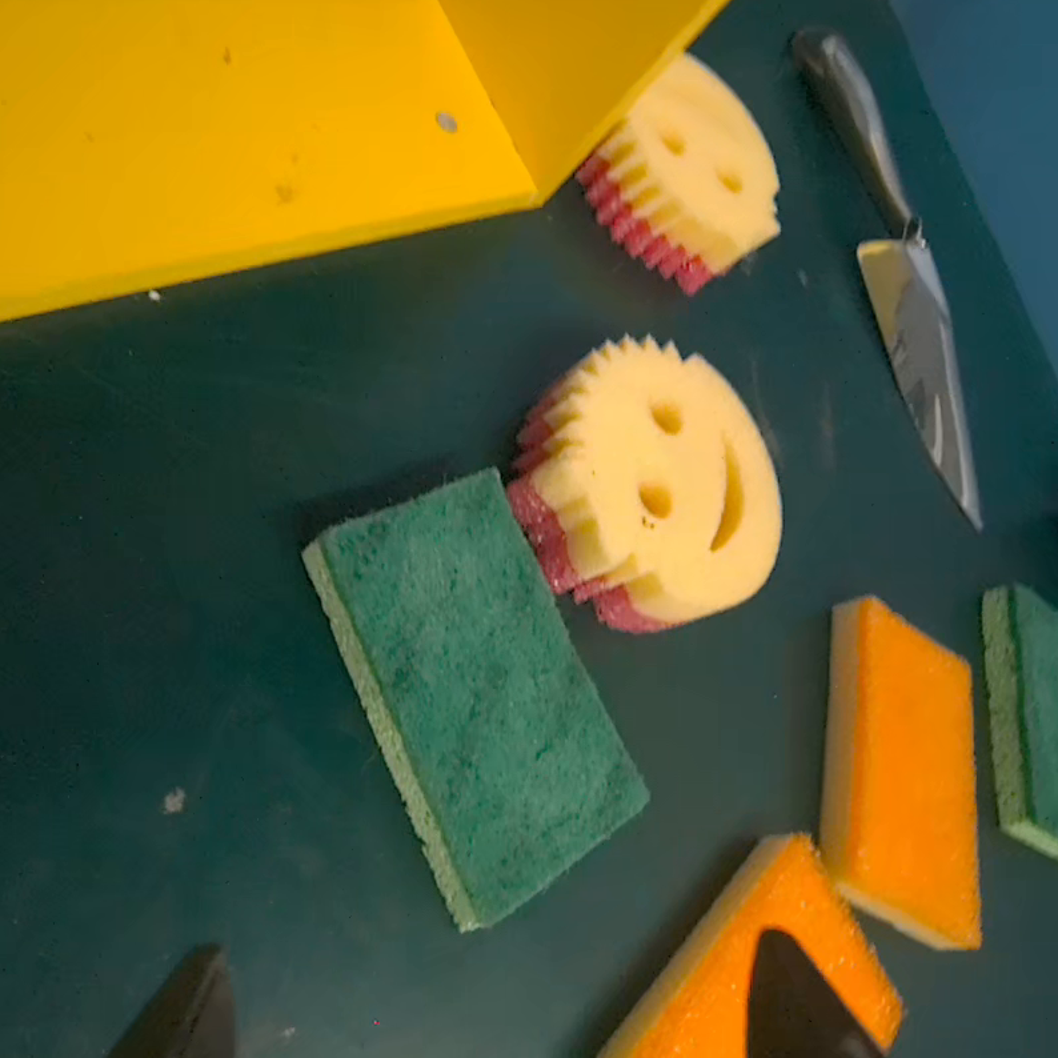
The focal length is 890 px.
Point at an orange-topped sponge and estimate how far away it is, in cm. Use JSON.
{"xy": [902, 724], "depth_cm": 37.2}
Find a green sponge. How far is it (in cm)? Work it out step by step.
Location: (503, 752)
Edges: (377, 741), (575, 651)
Apparent size = sqrt((575 - 377)**2 + (741 - 651)**2) = 217 px
Real size ~ 7.0 cm
Distance from the camera = focal length * real size / apparent size = 890 * 7.0 / 217 = 28.7 cm
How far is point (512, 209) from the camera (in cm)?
38.2
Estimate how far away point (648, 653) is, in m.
0.34
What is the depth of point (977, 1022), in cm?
36.5
